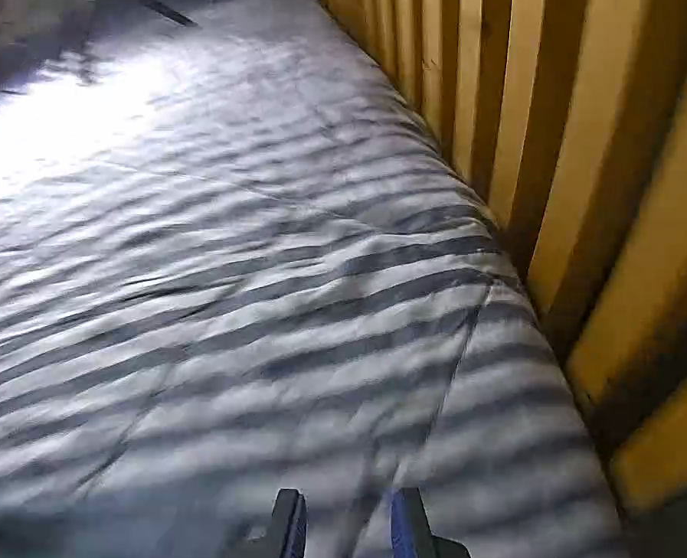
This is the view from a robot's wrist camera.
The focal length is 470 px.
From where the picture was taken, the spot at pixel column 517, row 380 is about 0.189 meters away.
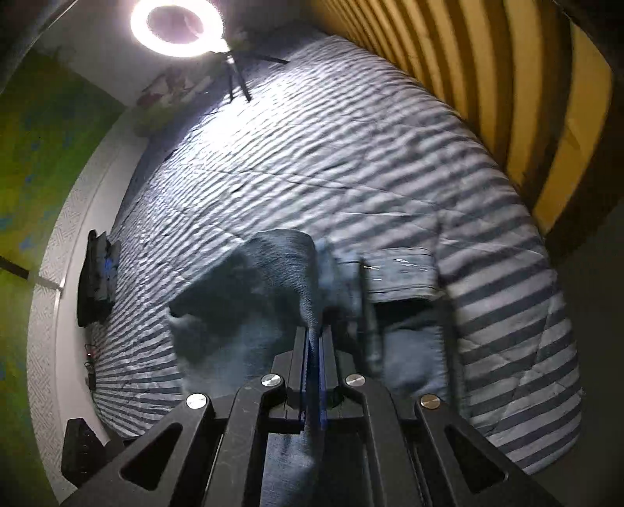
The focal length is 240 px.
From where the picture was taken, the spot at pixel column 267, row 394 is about 0.069 meters away.
